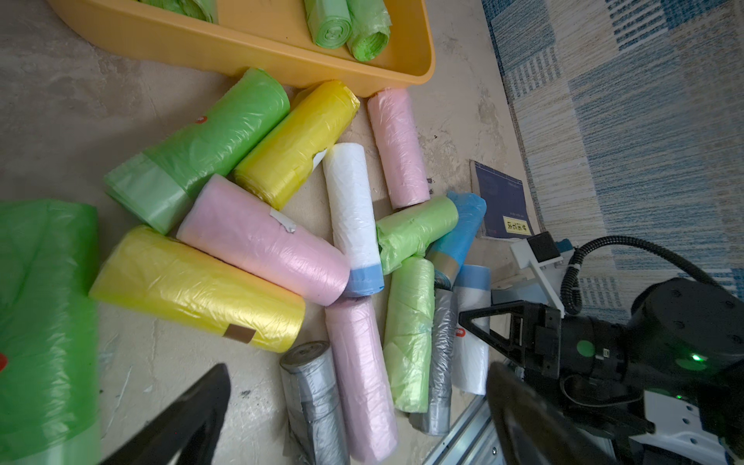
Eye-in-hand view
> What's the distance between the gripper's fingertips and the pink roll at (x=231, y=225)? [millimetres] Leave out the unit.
134
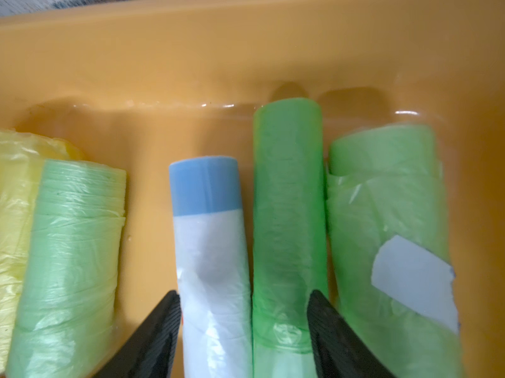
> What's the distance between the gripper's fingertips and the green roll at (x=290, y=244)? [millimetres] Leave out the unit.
36
